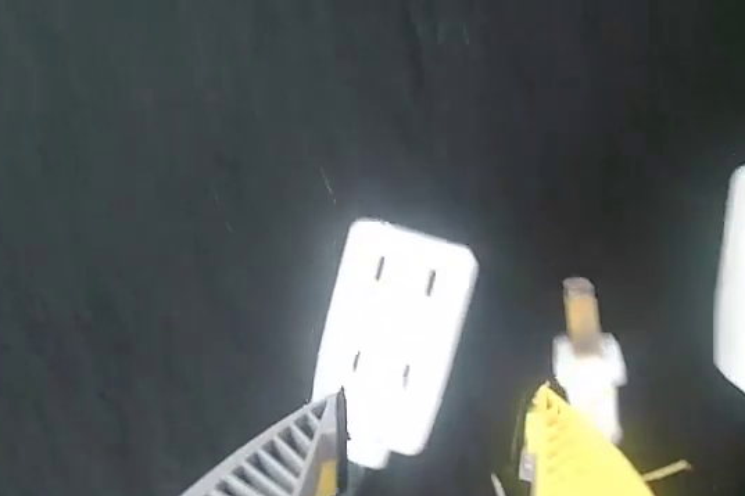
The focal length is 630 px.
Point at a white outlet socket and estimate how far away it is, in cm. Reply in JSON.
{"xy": [404, 284], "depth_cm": 14.9}
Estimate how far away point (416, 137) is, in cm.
14.4
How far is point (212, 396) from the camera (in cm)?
16.4
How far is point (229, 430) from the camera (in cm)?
16.5
